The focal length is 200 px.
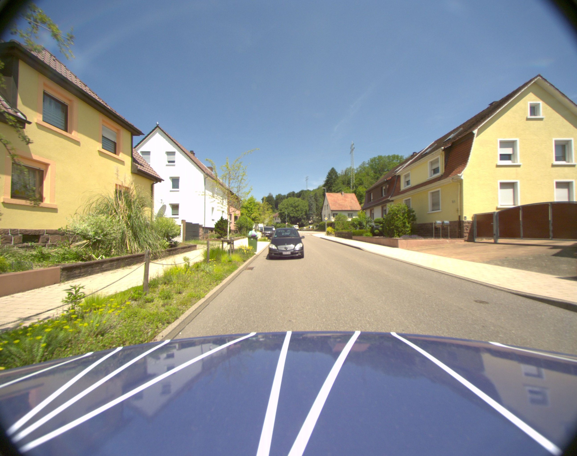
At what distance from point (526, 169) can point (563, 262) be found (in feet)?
31.2

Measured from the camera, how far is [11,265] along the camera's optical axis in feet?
16.9

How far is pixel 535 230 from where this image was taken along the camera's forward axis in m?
9.33

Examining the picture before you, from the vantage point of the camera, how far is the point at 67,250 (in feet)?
21.4

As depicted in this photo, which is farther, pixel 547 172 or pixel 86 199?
pixel 547 172

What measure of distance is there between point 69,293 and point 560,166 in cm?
2383

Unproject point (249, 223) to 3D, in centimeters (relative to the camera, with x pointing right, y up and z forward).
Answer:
(-672, 118, 3433)

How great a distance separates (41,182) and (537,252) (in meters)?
19.2

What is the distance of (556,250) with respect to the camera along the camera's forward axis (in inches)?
322

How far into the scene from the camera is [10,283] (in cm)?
419

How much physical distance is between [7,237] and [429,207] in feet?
71.8

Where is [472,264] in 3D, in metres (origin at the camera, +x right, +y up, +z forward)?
(7.00, -1.33, 7.75)

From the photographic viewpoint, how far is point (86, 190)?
879 cm

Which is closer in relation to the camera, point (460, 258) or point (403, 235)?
point (460, 258)

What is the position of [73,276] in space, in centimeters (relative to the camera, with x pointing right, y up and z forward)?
(-579, -123, 542)

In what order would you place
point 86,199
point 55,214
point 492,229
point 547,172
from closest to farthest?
point 55,214 < point 86,199 < point 492,229 < point 547,172

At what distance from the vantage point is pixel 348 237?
23205mm

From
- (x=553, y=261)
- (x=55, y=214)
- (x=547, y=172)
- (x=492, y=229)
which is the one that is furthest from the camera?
(x=547, y=172)

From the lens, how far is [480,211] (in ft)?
41.1

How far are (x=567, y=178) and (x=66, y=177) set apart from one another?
86.4 feet

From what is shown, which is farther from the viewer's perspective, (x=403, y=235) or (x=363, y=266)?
(x=403, y=235)

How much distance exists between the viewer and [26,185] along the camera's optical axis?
7.06 metres

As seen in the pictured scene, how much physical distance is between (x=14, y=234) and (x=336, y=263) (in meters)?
11.3
